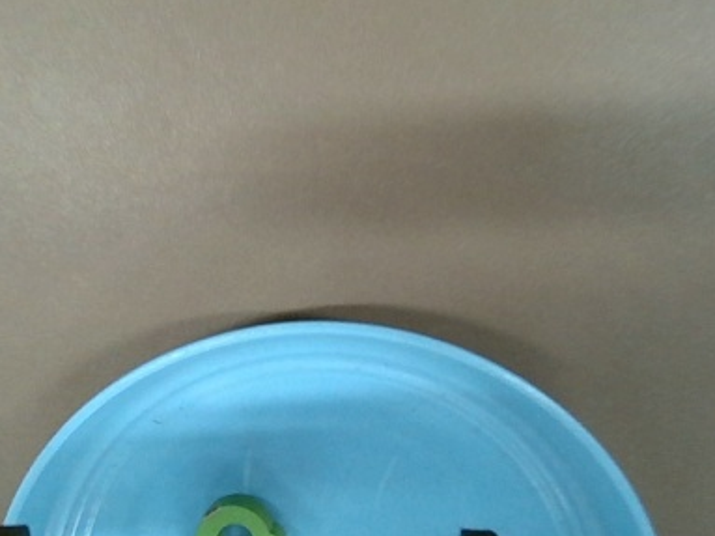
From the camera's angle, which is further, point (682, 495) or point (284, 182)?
point (682, 495)

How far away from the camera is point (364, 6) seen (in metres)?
0.21

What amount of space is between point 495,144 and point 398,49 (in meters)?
0.04

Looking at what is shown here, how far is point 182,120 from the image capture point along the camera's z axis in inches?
8.20

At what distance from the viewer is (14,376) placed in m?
0.22

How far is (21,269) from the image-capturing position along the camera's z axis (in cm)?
21.3

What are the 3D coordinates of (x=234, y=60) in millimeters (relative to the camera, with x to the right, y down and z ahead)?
(-35, -59, 206)

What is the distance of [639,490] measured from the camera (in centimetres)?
23.2

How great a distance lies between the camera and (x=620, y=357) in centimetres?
22.5

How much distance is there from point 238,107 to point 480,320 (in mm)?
95

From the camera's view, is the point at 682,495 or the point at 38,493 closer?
the point at 38,493

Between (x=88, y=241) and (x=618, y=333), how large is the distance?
6.37 inches

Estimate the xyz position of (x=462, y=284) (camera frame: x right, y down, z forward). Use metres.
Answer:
(0.031, 0.005, 0.219)

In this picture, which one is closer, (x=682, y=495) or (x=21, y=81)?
(x=21, y=81)

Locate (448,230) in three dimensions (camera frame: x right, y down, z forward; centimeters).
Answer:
(2.6, -1.1, 21.6)

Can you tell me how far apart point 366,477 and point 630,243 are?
0.343 ft

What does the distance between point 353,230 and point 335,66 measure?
4.7 cm

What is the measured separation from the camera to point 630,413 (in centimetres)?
22.8

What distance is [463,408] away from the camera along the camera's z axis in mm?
215

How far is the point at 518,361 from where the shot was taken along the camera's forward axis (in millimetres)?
224

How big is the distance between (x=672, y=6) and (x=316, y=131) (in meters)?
0.10
